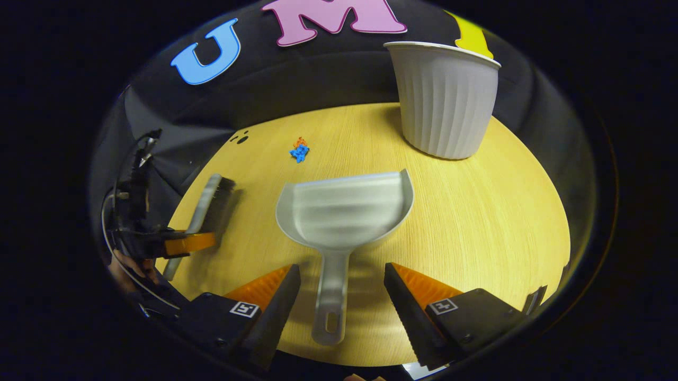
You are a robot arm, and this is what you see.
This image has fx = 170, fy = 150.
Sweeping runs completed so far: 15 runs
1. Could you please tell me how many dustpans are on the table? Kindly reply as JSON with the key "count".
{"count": 1}
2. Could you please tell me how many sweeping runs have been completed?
15 runs
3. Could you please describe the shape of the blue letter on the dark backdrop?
It is shaped like a U, with a curved bottom and two upright arms.
4. Determine the distance from the grey dustpan near column 344, row 211 to the white ribbed garbage bin near column 445, row 100.
259 millimetres
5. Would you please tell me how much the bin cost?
Sorry, the photo can't show that.
